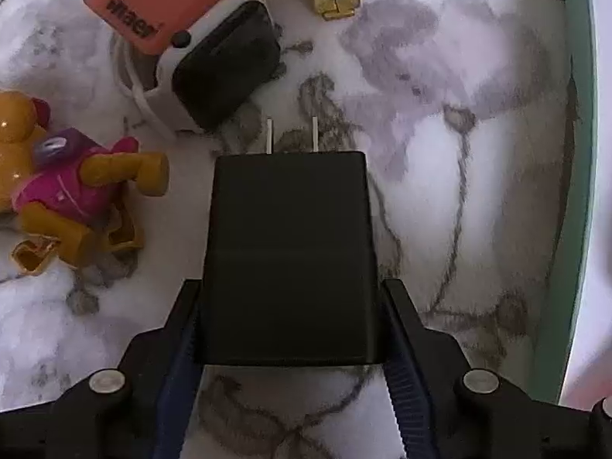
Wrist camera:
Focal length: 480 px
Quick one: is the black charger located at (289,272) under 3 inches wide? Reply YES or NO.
YES
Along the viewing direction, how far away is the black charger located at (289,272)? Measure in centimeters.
10.2 centimeters
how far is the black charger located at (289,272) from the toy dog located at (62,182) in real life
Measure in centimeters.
7.3 centimeters
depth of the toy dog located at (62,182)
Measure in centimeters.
12.8 centimeters
